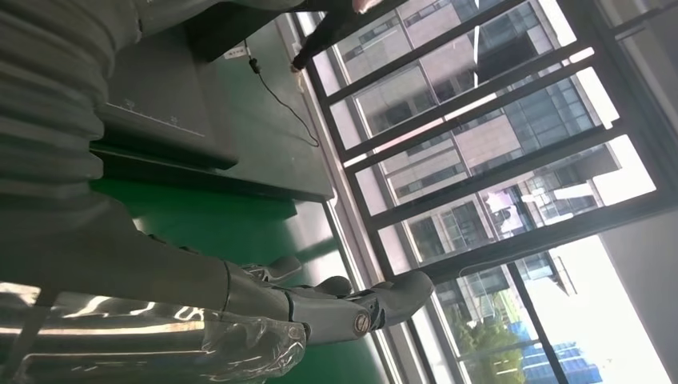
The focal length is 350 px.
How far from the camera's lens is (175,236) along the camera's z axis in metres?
0.420

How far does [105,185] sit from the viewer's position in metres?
0.360

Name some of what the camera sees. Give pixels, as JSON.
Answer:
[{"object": "belt", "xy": [224, 225]}, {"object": "trailing cable", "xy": [284, 105]}]
